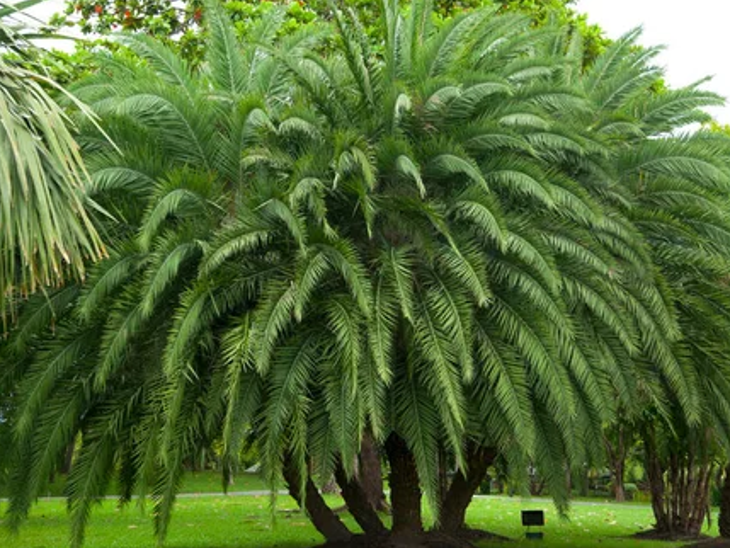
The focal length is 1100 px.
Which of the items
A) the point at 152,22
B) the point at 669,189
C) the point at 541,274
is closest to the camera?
the point at 541,274

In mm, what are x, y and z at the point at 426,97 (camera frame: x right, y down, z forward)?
(779, -2240, 14024)

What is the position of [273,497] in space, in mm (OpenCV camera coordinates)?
(-1079, 2627, 12846)

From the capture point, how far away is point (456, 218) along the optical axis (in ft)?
45.6

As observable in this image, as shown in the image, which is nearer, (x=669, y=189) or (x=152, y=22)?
(x=669, y=189)

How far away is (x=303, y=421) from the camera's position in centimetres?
1307

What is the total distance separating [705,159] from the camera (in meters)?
15.6

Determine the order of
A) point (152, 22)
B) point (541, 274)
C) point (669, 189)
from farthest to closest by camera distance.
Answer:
1. point (152, 22)
2. point (669, 189)
3. point (541, 274)

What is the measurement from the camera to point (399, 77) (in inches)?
573

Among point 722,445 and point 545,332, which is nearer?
point 545,332

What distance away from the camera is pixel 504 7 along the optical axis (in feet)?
78.8

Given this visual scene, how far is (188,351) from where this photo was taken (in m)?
13.3

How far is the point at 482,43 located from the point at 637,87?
9.06 feet

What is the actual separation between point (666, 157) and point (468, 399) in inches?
182

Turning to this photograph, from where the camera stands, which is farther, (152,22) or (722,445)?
(152,22)

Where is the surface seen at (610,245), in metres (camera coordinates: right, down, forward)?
(3.25, -0.37, 14.62)

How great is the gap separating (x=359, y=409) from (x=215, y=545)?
250 inches

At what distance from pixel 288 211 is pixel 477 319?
2852 mm

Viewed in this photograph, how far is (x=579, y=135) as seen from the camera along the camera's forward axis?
1447cm

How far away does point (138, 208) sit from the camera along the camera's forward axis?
47.3ft

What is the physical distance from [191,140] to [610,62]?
6508 mm

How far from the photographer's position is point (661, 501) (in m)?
23.6

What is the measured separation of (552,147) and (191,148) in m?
4.78
